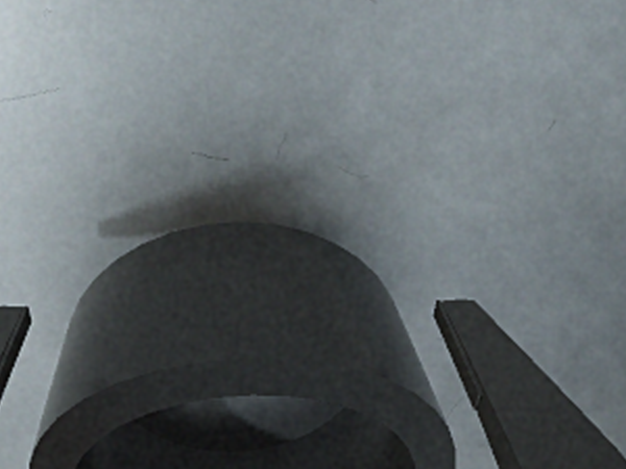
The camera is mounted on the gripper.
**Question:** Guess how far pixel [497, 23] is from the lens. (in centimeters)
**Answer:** Estimated at 12.7 centimeters.

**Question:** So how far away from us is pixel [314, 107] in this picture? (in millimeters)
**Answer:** Approximately 130 millimeters.

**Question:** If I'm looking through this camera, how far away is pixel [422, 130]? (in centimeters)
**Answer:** Depth: 13.7 centimeters.

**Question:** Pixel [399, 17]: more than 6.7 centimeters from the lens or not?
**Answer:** Yes

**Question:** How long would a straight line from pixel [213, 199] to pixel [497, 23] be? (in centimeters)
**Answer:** That's roughly 7.7 centimeters.

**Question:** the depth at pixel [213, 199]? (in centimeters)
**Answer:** It's about 13.7 centimeters away.

